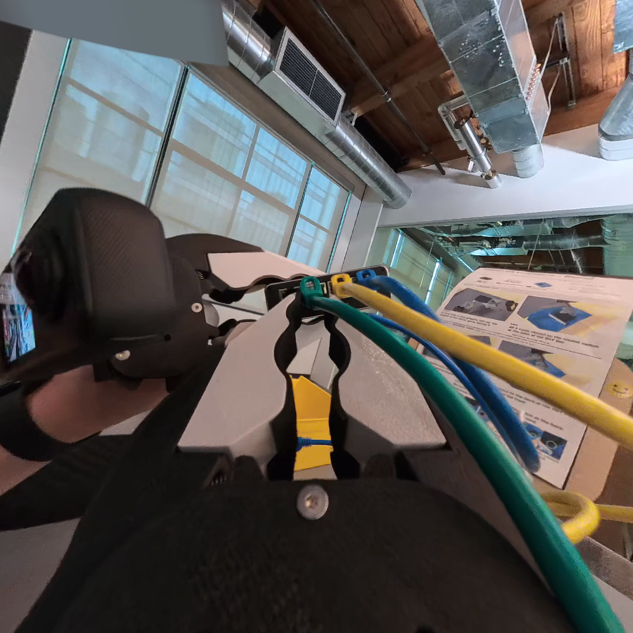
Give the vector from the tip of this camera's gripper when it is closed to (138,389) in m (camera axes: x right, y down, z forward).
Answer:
(-0.102, 0.055, 0.001)

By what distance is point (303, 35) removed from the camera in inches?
98.32

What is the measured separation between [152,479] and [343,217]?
13.344ft

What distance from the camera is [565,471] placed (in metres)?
0.360

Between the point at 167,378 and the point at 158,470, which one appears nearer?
the point at 158,470

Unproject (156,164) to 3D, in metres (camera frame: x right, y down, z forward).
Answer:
(-1.459, -1.384, 2.421)

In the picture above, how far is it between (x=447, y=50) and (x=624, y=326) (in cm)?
206.0

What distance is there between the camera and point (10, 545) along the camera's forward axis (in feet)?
0.778

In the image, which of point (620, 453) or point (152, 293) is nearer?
point (152, 293)

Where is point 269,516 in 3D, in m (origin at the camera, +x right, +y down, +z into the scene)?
(-0.009, 0.036, 0.048)

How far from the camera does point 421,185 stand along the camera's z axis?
3.385m

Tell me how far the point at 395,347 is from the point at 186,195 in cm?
310.2

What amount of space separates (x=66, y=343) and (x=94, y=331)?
0.47 inches

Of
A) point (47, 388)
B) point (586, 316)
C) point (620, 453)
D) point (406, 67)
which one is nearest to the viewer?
point (47, 388)

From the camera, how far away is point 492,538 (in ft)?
0.150

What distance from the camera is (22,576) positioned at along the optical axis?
219 millimetres

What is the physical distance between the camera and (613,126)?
1879 millimetres

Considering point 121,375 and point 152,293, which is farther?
point 121,375

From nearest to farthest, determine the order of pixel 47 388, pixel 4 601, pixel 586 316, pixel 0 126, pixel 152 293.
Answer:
pixel 152 293 < pixel 47 388 < pixel 4 601 < pixel 586 316 < pixel 0 126

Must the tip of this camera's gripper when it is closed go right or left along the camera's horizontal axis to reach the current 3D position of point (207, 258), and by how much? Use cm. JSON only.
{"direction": "left", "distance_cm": 6.7}

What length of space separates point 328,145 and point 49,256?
3208 millimetres

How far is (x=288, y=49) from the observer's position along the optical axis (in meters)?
2.021

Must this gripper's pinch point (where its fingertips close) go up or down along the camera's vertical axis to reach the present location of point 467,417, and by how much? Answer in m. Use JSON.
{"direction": "down", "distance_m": 0.036}

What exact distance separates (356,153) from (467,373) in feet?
10.747

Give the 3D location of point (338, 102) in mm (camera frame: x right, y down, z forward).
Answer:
(199, -1916, 2380)

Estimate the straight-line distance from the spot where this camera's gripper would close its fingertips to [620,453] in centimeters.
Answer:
310.7

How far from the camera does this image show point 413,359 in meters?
0.076
